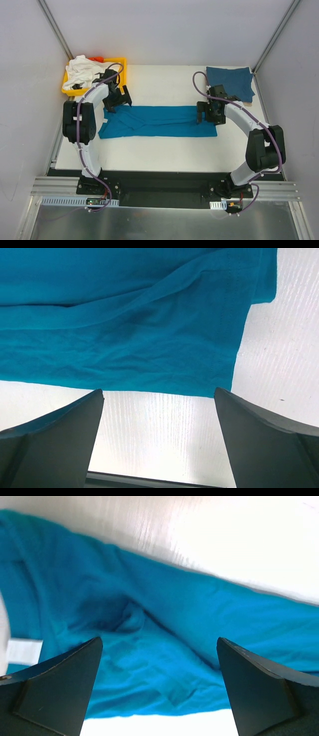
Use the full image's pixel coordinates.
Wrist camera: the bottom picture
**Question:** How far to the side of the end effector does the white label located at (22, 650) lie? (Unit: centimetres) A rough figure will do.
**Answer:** It comes to 11 centimetres to the left.

